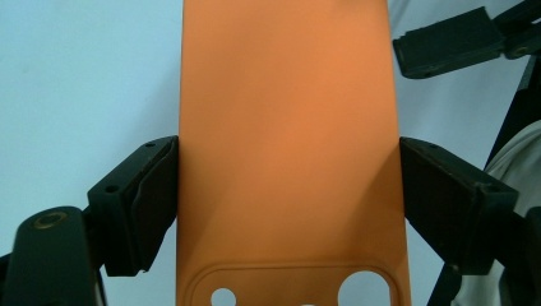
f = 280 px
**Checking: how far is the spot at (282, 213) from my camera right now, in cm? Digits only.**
8.3

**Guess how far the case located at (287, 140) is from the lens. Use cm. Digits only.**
8.6

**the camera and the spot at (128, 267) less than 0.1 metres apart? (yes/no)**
Yes

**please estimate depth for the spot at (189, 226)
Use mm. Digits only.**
83

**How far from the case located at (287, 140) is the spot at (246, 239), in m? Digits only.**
0.032

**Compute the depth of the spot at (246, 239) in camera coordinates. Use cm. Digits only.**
8.2

